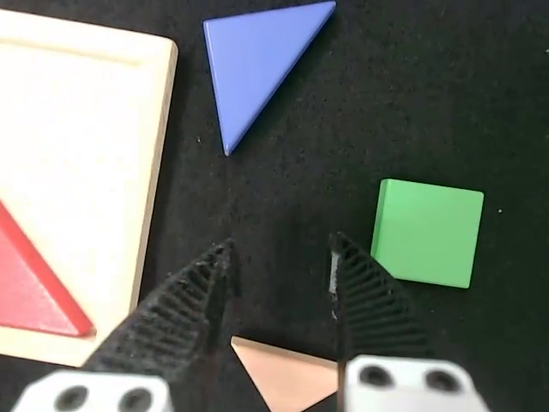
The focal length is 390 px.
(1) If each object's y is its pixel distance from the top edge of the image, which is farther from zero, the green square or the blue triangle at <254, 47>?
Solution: The green square
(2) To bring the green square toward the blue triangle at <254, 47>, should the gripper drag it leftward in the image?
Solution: Yes
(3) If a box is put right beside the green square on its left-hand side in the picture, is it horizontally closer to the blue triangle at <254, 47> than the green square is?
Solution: Yes
